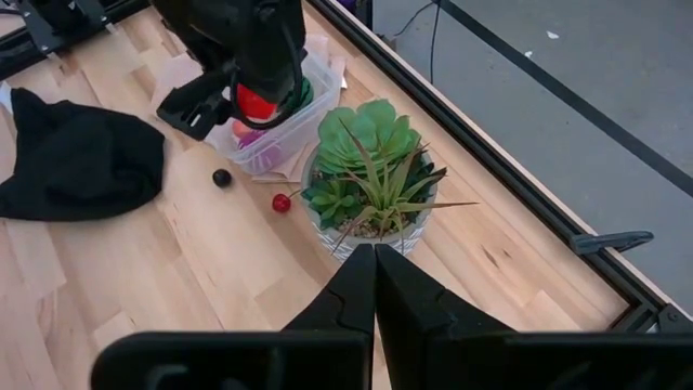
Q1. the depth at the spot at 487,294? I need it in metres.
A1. 0.406 m

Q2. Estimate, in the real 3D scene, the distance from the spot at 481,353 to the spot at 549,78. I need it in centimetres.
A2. 179.0 cm

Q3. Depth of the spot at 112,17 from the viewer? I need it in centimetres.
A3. 62.4 cm

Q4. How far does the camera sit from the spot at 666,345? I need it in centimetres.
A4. 3.6 cm

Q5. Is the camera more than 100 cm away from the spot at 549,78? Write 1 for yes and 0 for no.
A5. 1

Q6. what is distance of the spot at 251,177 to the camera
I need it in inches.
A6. 19.0 in

